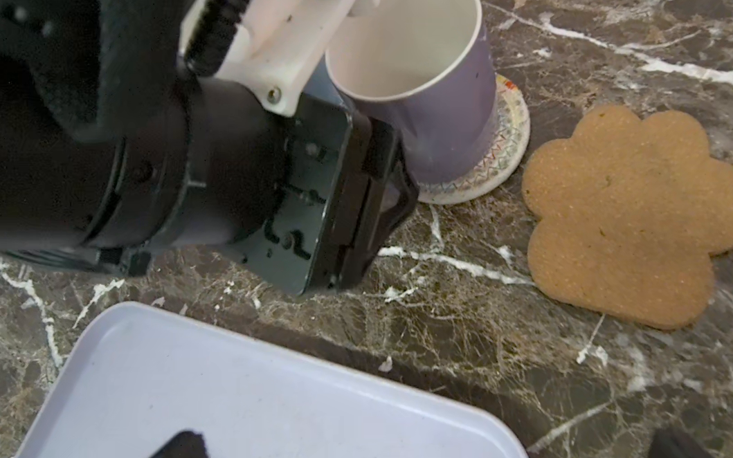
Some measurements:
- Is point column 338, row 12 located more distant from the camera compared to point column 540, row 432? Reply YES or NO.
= NO
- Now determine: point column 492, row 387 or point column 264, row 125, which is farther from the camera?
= point column 492, row 387
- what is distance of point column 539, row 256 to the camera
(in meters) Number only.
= 0.249
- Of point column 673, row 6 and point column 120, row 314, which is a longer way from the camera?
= point column 120, row 314
